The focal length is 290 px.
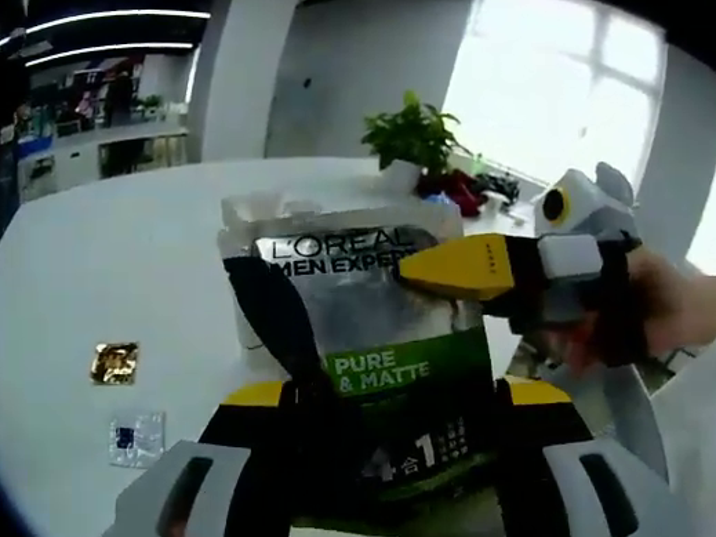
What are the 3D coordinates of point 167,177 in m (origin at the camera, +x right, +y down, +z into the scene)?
(-0.640, -0.290, 0.786)

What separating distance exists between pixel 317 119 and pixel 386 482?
3.278 metres

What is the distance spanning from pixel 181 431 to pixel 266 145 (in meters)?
3.613

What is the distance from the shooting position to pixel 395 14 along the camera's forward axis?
1.999 metres

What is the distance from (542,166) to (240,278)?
2.285 meters

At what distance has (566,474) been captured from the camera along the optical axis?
4.3 centimetres

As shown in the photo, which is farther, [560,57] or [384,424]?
[560,57]

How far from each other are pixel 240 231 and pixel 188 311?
0.290m

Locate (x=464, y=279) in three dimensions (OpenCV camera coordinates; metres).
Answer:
(0.043, 0.005, 0.114)

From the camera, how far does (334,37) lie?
2.426 m

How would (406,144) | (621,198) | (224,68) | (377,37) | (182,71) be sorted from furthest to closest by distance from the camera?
(182,71) → (377,37) → (224,68) → (406,144) → (621,198)

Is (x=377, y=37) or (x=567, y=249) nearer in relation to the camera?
(x=567, y=249)

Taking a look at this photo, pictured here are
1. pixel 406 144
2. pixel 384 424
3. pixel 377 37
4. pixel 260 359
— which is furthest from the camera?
pixel 377 37

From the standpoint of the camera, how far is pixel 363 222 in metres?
0.131

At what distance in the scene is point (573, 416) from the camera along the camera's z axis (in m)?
0.064

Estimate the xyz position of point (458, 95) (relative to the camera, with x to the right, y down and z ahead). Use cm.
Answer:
(79.4, -140.8, 198.3)

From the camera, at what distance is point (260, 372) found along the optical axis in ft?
0.953

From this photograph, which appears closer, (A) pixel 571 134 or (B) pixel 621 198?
(B) pixel 621 198

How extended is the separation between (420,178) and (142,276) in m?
0.950

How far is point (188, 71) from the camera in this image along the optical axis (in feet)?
12.069

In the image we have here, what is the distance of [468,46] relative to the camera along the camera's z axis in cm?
176.8

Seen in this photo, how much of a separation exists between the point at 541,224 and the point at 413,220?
116 mm

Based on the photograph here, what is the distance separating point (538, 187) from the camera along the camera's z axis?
1.723 metres
